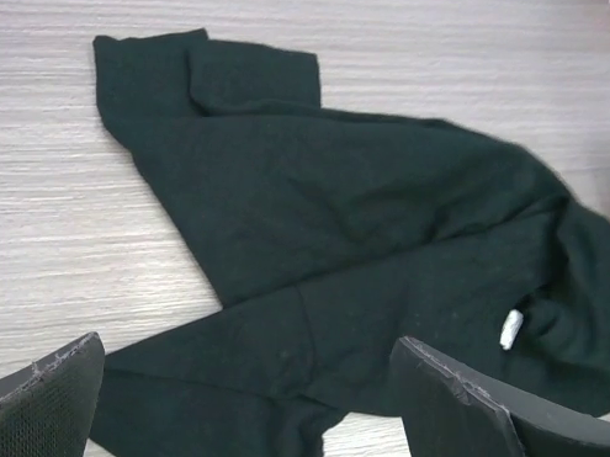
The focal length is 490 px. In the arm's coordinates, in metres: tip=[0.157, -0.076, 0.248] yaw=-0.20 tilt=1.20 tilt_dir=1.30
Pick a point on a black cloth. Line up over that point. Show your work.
Black cloth: at (344, 233)
Where the gripper would land: (202, 412)
Offset right in the image ≈ 0.117 m
Offset up in the image ≈ 0.151 m
Image right, in the arm's axes = (cos(yaw), sin(yaw)) = (cos(-0.20), sin(-0.20)) = (0.980, -0.199)
Image up, in the arm's axes = (-sin(yaw), cos(yaw)) = (0.199, 0.980)
Move = offset right × image right + offset up × image up = 0.117 × (0.980, -0.199) + 0.151 × (0.199, 0.980) = (0.145, 0.125) m
Target = tip + move = (0.157, -0.076) + (0.145, 0.125) = (0.302, 0.049) m
Distance to move = √(0.145² + 0.125²) = 0.191 m
Lined up before moving (within 0.02 m)? 0.191 ≥ 0.02, so no
